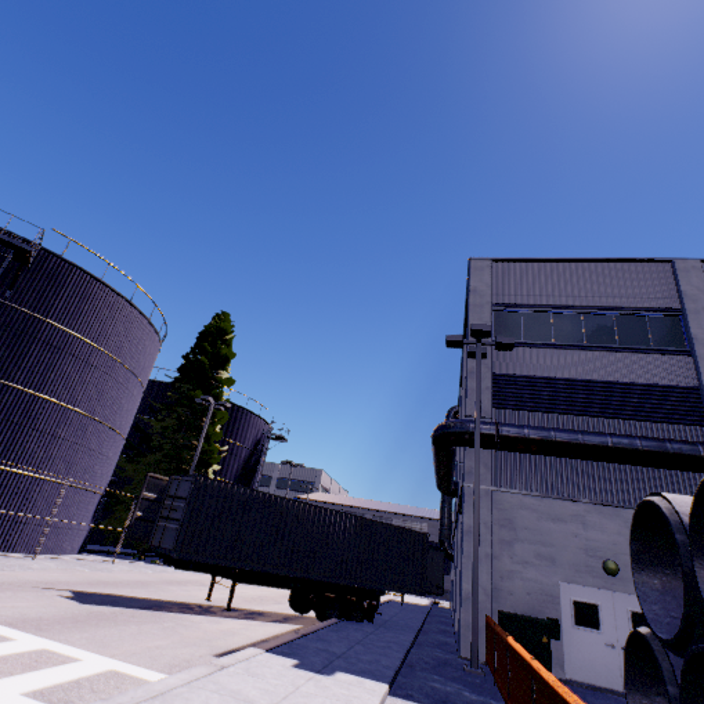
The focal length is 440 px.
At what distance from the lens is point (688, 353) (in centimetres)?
1725

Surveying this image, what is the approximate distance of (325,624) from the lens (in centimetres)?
1453

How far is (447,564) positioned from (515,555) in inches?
1852

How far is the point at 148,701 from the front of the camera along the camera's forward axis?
5.55 meters

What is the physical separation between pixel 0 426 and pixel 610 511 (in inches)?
905

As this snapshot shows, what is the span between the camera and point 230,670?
758 centimetres

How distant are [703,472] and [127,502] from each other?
28.8 m

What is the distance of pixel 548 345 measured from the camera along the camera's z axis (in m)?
18.3

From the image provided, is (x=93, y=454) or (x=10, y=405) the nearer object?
(x=10, y=405)

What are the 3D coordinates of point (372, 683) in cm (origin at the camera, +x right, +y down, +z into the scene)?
(35, 603, 860)

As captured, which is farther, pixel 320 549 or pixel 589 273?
pixel 589 273

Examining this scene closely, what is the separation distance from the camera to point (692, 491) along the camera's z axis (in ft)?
50.5

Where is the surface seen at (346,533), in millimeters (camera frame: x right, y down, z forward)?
(-273, 6923, 17658)

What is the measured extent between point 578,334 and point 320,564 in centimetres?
1349

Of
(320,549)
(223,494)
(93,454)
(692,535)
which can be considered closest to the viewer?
(692,535)

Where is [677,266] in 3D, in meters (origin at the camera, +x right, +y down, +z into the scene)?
(13.23, -3.58, 18.58)

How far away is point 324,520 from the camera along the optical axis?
17145mm

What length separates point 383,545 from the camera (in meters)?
18.6

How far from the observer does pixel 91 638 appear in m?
8.81

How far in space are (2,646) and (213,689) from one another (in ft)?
12.5

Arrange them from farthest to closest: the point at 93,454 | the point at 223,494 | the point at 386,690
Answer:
the point at 93,454
the point at 223,494
the point at 386,690

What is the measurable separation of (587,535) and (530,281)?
33.1 ft

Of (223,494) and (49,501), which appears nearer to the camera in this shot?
(223,494)
